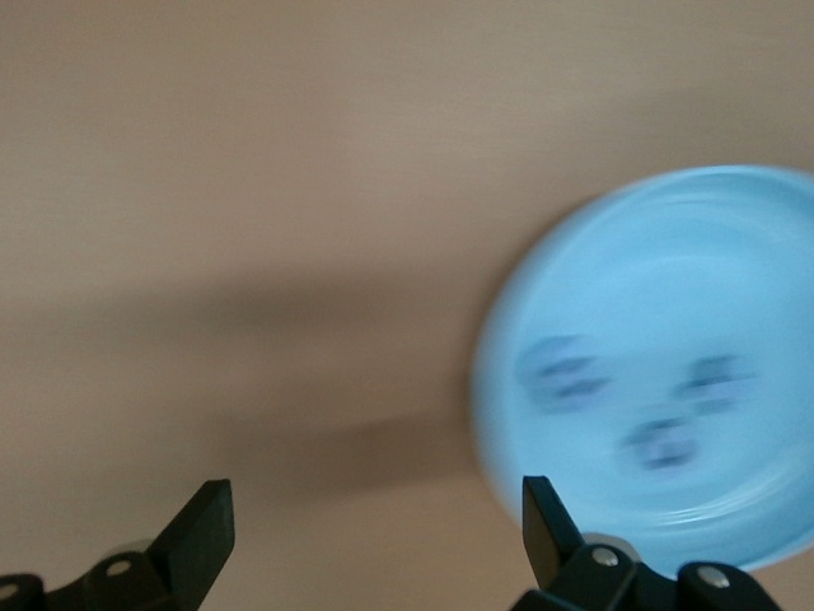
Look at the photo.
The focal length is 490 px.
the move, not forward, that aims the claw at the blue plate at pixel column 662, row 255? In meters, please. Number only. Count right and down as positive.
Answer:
[+0.128, -0.076]
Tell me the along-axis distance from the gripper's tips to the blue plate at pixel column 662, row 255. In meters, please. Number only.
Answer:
0.071
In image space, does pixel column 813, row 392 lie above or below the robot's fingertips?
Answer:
above
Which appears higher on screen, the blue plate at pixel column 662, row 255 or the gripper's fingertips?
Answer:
the blue plate at pixel column 662, row 255
